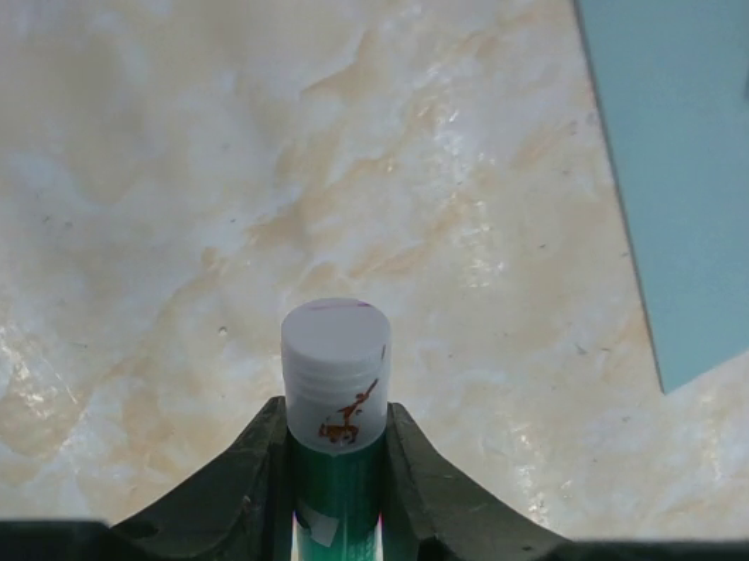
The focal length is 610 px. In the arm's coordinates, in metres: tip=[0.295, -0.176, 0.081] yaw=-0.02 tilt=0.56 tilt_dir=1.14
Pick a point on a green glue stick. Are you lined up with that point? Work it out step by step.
Green glue stick: pixel (335, 332)
Going straight down, the gripper lands at: (334, 418)
Gap right in the picture ~ -0.008 m
Gap up in the picture ~ 0.034 m
Picture right, in the arm's axes = (cos(yaw), sin(yaw)) = (cos(-0.02), sin(-0.02)) = (1.000, -0.020)
Picture up, in the arm's axes = (-sin(yaw), cos(yaw)) = (0.020, 1.000)
Move = gap right * picture right + gap up * picture up = -0.008 * (1.000, -0.020) + 0.034 * (0.020, 1.000) = (-0.007, 0.034) m
New position = tip + move = (0.295, -0.176) + (-0.007, 0.034) = (0.288, -0.142) m
Length of the move = sqrt((-0.007)**2 + 0.034**2) = 0.035 m
Lined up (within 0.02 m)? 0.035 >= 0.02, so no
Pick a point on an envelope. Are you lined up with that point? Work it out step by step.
Envelope: pixel (738, 81)
Going straight down, the gripper lands at: (334, 418)
Gap right in the picture ~ 0.160 m
Gap up in the picture ~ 0.080 m
Picture right, in the arm's axes = (cos(yaw), sin(yaw)) = (cos(-0.02), sin(-0.02)) = (1.000, -0.020)
Picture up, in the arm's axes = (-sin(yaw), cos(yaw)) = (0.020, 1.000)
Move = gap right * picture right + gap up * picture up = 0.160 * (1.000, -0.020) + 0.080 * (0.020, 1.000) = (0.162, 0.077) m
New position = tip + move = (0.295, -0.176) + (0.162, 0.077) = (0.457, -0.099) m
Length of the move = sqrt(0.162**2 + 0.077**2) = 0.179 m
Lined up (within 0.02 m)? 0.179 >= 0.02, so no
